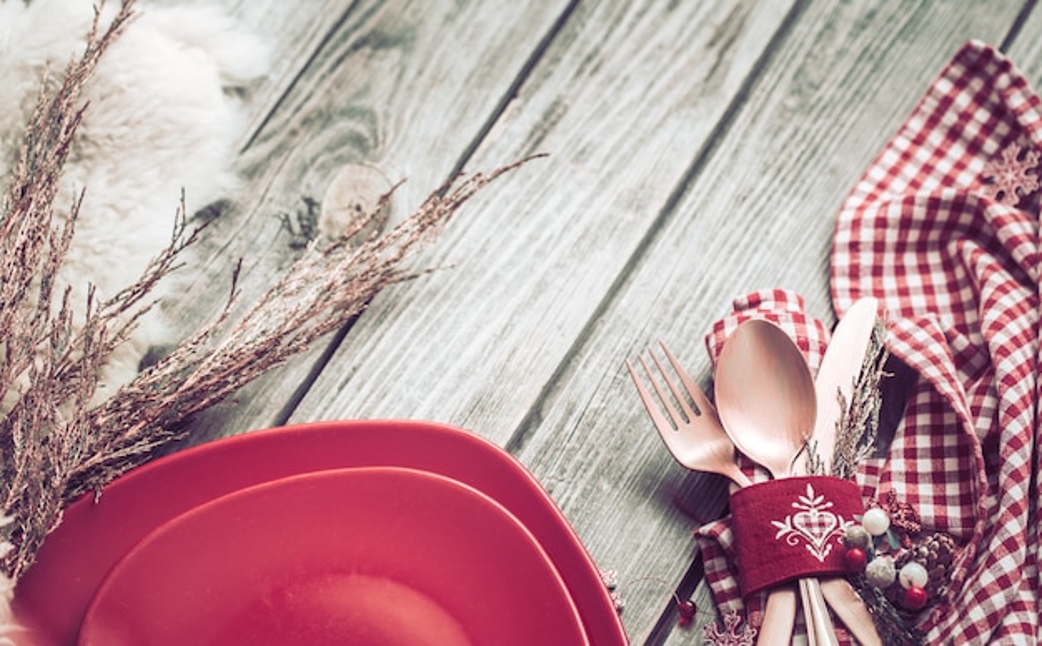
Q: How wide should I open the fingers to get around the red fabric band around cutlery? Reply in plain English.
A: Maybe 2.3 in.
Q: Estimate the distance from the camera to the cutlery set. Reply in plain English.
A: Estimated at 24.0 in.
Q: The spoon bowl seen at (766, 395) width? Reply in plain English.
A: Around 1.6 in, I'd say.
